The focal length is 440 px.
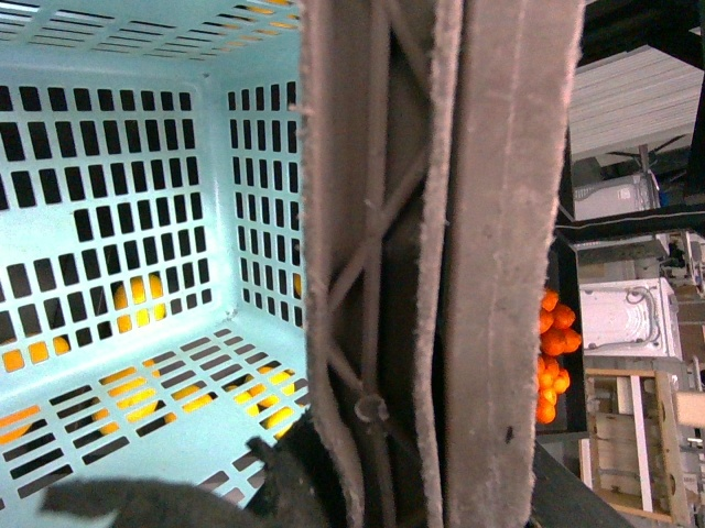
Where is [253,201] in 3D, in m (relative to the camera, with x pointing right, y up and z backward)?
(-0.075, 0.052, -0.338)

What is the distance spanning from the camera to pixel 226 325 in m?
0.366

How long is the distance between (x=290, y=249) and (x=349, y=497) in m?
0.250

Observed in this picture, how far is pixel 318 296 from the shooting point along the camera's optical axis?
3.11 inches

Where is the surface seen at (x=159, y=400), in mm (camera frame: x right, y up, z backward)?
(-128, -87, -290)

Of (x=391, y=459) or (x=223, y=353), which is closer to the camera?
(x=391, y=459)

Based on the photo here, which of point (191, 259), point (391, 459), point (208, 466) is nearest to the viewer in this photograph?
point (391, 459)

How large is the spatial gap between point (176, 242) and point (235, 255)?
48 mm

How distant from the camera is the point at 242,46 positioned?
0.261m

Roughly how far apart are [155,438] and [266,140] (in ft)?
0.665

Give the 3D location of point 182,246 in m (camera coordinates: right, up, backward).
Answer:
(-0.132, 0.018, -0.340)

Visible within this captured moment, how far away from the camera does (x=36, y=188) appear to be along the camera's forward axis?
0.865ft

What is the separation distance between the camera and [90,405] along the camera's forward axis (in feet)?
0.941

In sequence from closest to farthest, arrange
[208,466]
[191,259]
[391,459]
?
[391,459]
[208,466]
[191,259]

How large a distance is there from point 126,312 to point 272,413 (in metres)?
0.138

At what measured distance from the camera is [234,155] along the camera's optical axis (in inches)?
12.93

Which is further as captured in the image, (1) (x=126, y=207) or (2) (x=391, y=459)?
(1) (x=126, y=207)

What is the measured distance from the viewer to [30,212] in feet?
0.868

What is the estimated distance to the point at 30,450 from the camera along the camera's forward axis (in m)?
0.254

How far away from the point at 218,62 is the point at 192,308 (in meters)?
0.187

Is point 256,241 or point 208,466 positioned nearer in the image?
point 208,466

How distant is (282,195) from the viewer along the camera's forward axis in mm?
304

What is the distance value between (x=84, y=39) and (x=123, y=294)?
0.167 meters
